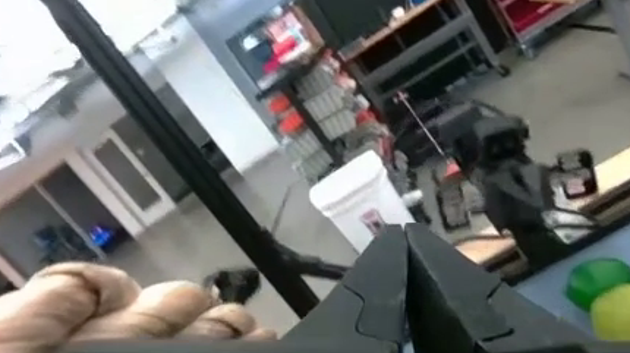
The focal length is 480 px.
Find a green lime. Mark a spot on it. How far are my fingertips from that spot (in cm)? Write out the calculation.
Where the fingertips would meet: pixel (401, 242), depth: about 10.9 cm
Green lime: pixel (598, 274), depth: about 57.3 cm
Ahead = object depth - fingertip depth = 57.3 - 10.9 = 46.4 cm
Right of the fingertips: about 28.5 cm
Down from the fingertips: about 11.9 cm
Distance = sqrt(ahead^2 + right^2 + down^2) = sqrt(46.4^2 + 28.5^2 + 11.9^2) = 55.7 cm
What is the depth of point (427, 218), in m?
2.952
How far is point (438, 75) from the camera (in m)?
4.519
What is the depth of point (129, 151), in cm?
488.3
